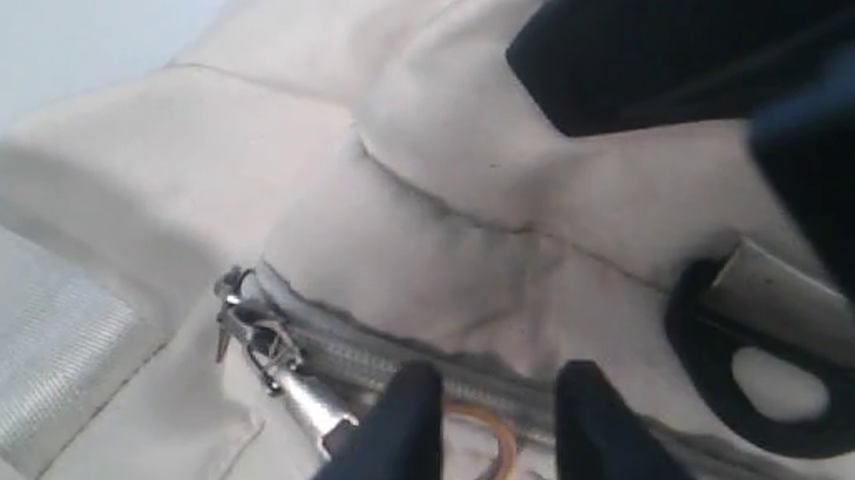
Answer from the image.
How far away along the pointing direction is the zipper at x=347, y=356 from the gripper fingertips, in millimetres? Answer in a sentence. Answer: To be level with the zipper at x=347, y=356, the gripper must still advance 44 millimetres.
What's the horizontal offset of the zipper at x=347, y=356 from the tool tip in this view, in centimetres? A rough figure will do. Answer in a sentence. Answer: To be in line with the zipper at x=347, y=356, the fingertips should slide 3 centimetres left.
